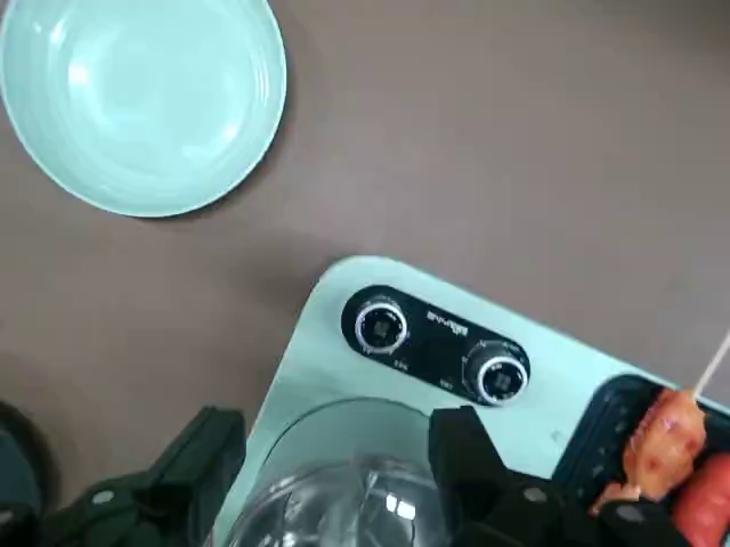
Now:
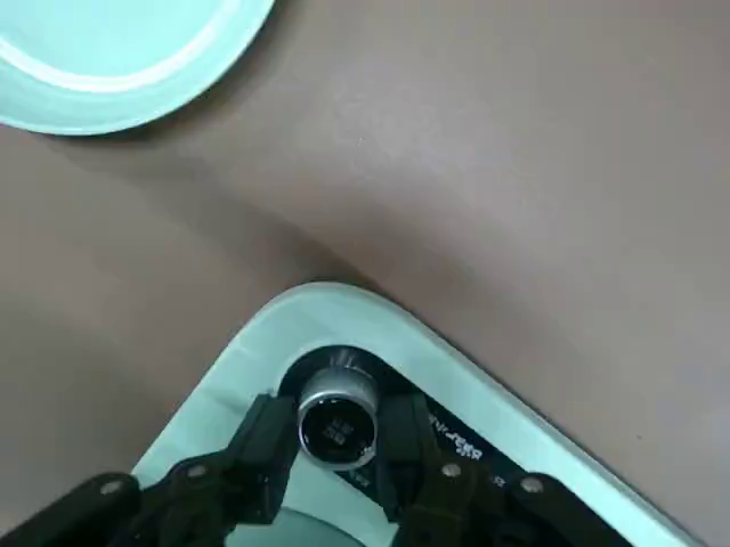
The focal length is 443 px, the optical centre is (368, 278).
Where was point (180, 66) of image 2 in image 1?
[237, 156]
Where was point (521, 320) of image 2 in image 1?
[479, 258]
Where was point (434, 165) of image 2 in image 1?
[399, 177]
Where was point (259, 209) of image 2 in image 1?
[300, 229]
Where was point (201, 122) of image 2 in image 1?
[253, 186]
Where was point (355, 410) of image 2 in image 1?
[389, 316]
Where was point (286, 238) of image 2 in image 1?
[321, 243]
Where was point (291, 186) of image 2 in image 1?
[316, 210]
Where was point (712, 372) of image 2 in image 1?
[607, 261]
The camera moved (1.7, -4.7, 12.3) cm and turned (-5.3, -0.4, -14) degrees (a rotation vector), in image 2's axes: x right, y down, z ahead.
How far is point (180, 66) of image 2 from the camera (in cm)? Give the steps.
Same point in image 1: (237, 156)
Lens distortion: small
With the camera's turn undone = (237, 156) rotated by (5.3, 0.4, 14) degrees = (275, 82)
Disparity in x = 275 - 180 = 95 px
Pixels from centre = 275 - 368 = -93 px
Depth = (focal length × move right - pixels from centre × move ahead) / disparity = (443 × 1.7 - (-93) × 12.3) / 95 = (753.1 - (-1143.9)) / 95 = 1897 / 95 = 20.0 cm
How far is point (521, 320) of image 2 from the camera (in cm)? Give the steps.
Same point in image 1: (479, 258)
Lens distortion: small
With the camera's turn undone = (479, 258) rotated by (5.3, 0.4, 14) degrees = (489, 245)
Disparity in y = 245 - 320 = -75 px
Pixels from centre = 245 - 278 = -33 px
Depth = (focal length × move down - pixels from centre × move ahead) / disparity = (443 × (-4.7) - (-33) × 12.3) / (-75) = (-2082.1 - (-405.9)) / (-75) = -1676.2 / (-75) = 22.3 cm
